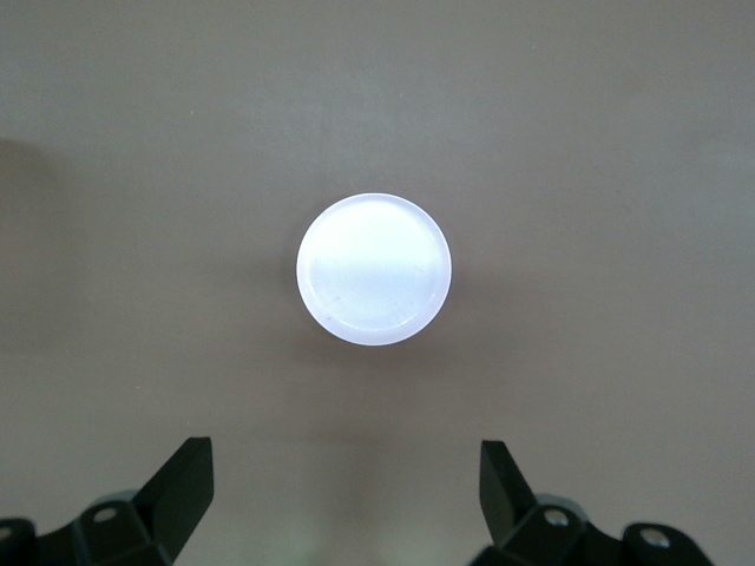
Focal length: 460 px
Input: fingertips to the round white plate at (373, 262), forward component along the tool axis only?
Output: 0.402 meters forward.
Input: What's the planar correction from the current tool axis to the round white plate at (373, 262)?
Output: 0.006 meters right / 0.041 meters up.
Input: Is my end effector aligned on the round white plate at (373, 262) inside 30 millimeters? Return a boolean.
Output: false
